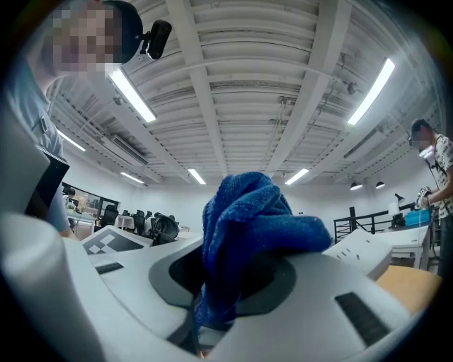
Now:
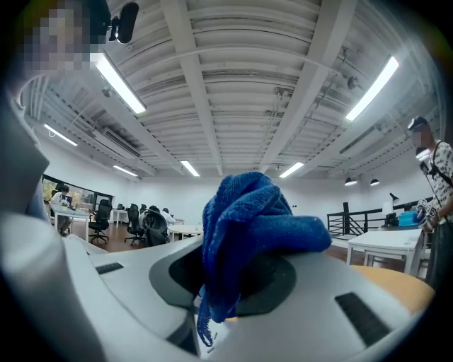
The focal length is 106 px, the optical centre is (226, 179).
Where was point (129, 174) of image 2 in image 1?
[135, 181]
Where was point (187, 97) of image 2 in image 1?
[195, 107]
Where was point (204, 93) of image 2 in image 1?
[211, 103]
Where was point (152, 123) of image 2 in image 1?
[160, 132]
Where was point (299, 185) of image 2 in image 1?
[304, 192]
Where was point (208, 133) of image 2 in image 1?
[214, 141]
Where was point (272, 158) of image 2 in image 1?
[277, 165]
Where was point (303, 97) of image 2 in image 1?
[306, 105]
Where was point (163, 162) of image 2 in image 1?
[169, 170]
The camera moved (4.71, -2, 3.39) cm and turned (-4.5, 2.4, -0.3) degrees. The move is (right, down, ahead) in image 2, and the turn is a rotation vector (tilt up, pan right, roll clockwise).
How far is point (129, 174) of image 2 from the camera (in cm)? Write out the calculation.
Match in image 1: (135, 181)
Lens distortion: too large to triangulate
Estimated depth ≈ 370.0 cm
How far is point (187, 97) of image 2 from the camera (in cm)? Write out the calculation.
Match in image 1: (195, 107)
Lens distortion: too large to triangulate
Estimated depth ≈ 148.4 cm
